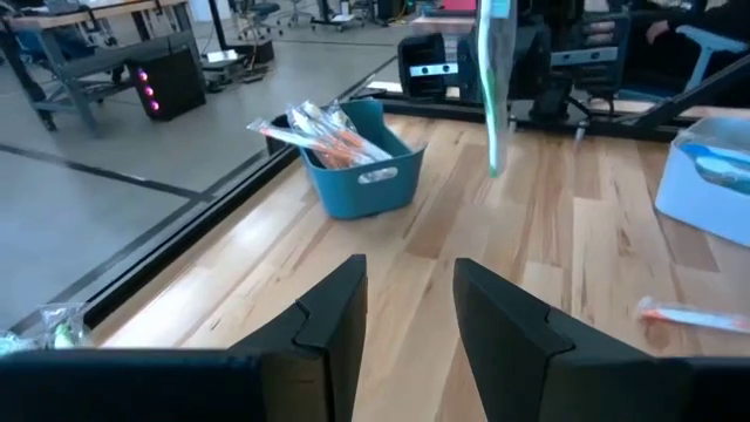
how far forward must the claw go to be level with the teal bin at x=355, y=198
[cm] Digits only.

33.2

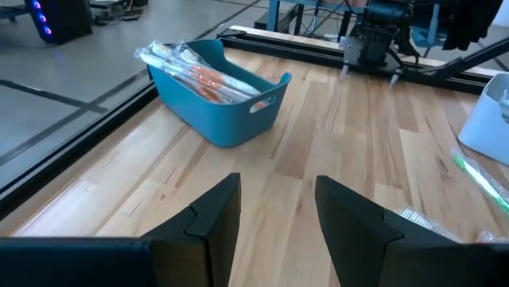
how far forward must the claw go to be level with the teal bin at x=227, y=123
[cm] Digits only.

21.3

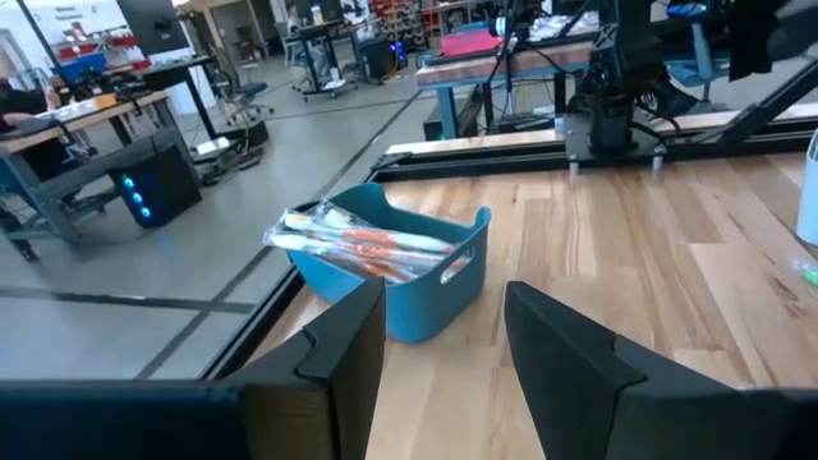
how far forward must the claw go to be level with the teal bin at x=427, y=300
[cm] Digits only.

20.5

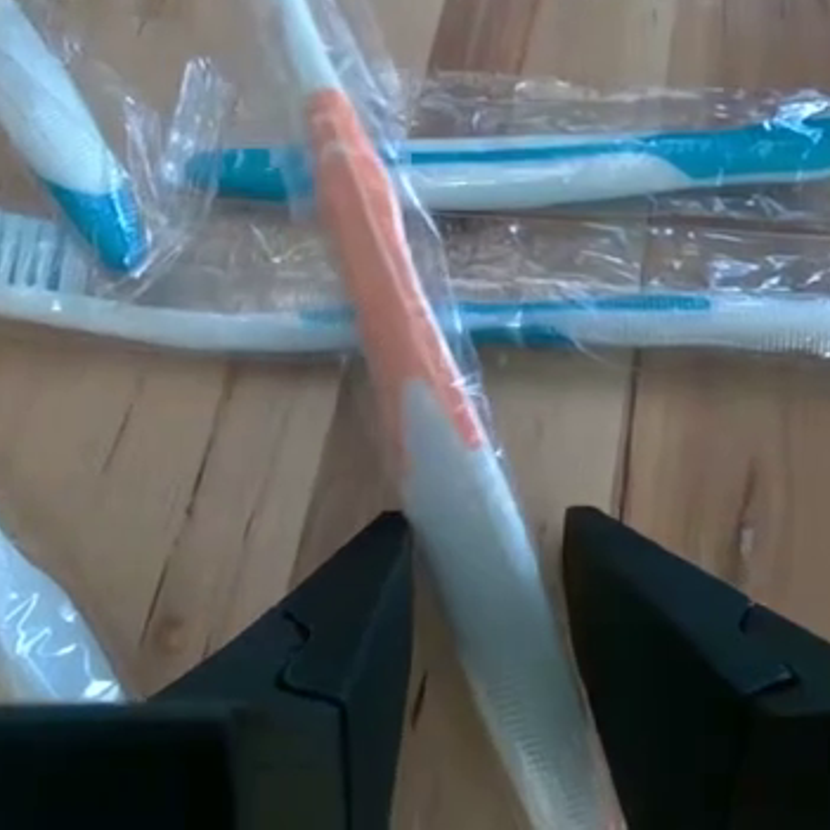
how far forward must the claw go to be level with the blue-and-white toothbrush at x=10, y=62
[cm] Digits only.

3.7

